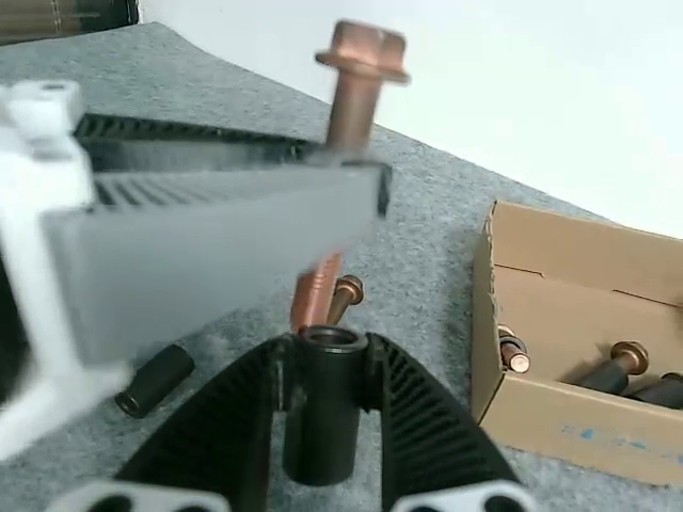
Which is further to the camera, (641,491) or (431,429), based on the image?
(641,491)

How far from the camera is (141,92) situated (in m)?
0.496

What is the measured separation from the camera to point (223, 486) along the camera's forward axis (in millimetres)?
77

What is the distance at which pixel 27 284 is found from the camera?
2.54 inches

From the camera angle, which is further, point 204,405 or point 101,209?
point 204,405

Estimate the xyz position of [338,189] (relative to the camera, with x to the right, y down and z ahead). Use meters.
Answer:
(-0.003, -0.013, 0.096)

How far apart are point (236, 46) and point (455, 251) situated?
0.418 metres

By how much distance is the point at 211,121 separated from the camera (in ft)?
1.543

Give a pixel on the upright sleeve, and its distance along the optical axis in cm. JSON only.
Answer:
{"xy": [322, 428], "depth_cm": 11.7}

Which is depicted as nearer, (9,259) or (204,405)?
(9,259)

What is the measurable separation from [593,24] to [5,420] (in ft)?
1.430

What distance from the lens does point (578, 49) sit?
38.8cm

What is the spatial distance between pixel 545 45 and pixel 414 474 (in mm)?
411

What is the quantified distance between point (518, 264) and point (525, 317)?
4.7 cm

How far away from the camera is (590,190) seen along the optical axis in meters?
0.431

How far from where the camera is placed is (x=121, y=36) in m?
0.619

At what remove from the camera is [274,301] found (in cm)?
29.0

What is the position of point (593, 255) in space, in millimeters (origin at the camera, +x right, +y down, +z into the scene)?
(163, 0, 327)
